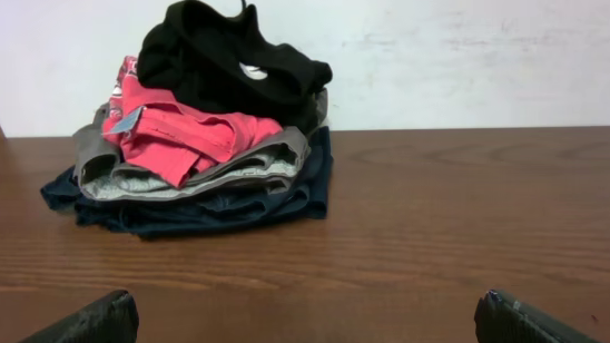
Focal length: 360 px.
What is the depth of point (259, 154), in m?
0.34
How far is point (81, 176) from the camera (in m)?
0.32
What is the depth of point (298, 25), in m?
0.54
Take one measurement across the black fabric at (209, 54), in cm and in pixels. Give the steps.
Real size ≈ 20.9 cm
Opposite edges: (144, 40), (329, 80)
Apparent size = √((329 − 144)² + (80 − 40)²) = 189 px
